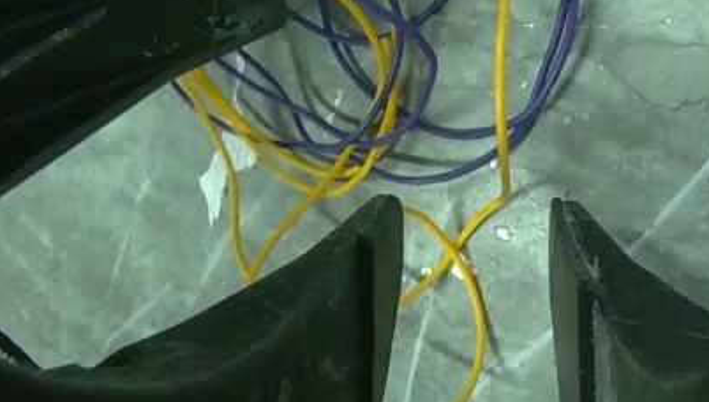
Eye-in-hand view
What distance separates pixel column 244, row 71 from the camera? Use mm.
Answer: Roughly 221mm.
Give me the depth of pixel column 448, row 237. Use mm.
Answer: Roughly 186mm.
Let me know the depth of pixel column 133, row 57. Use mm.
Answer: Roughly 161mm.
How far is pixel column 244, row 71 away from pixel column 295, row 244? Use mm.
Answer: Roughly 50mm.
Which is the far one, pixel column 133, row 268 or pixel column 0, row 73?
Answer: Pixel column 133, row 268.
Let me know the depth of pixel column 295, row 244. Use mm.
Answer: Roughly 222mm.
Camera-to-pixel column 104, row 161 range? Use mm.
Answer: Roughly 274mm.
